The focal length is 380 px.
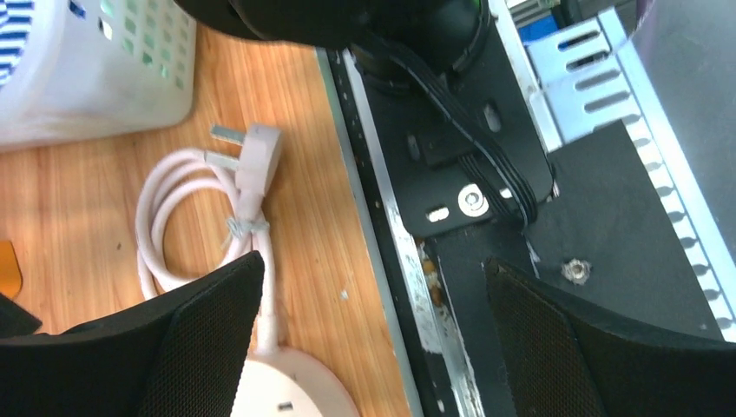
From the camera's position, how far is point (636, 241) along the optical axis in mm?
150

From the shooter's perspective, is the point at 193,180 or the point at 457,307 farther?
the point at 193,180

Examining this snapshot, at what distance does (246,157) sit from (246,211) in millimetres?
29

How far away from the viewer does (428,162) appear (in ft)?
0.572

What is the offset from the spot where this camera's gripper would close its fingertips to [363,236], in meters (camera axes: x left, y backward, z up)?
(0.005, -0.047, 0.006)

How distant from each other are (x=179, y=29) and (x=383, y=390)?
0.770 ft

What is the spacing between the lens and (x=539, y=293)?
0.330ft

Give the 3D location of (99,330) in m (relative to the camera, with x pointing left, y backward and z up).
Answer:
(0.054, -0.072, -0.023)

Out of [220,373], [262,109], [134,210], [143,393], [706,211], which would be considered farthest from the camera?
[134,210]

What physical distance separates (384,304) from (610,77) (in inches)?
5.76

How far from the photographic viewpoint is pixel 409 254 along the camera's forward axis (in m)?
0.188

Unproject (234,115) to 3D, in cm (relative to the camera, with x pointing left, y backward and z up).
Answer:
(8.8, -23.4, 6.1)

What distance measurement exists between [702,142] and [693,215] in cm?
3.0

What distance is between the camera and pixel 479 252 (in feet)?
0.574

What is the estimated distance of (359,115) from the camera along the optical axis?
0.671 ft

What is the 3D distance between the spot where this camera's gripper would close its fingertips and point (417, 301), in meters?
0.048

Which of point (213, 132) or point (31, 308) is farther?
point (31, 308)

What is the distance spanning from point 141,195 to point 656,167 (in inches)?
10.82

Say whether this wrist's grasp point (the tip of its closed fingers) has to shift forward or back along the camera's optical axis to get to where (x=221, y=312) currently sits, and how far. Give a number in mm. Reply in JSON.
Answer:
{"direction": "back", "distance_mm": 38}

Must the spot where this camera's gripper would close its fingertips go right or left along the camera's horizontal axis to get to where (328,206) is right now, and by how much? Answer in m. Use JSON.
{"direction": "left", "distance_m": 0.024}

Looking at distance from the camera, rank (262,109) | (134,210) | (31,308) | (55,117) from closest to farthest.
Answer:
(55,117) < (262,109) < (134,210) < (31,308)

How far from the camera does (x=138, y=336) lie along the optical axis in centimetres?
7.3

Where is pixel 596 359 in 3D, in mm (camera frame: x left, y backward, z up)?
(-44, -73, -29)

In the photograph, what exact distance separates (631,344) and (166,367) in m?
0.093

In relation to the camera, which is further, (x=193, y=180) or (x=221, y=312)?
(x=193, y=180)

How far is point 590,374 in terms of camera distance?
76mm

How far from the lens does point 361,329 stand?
0.191 meters
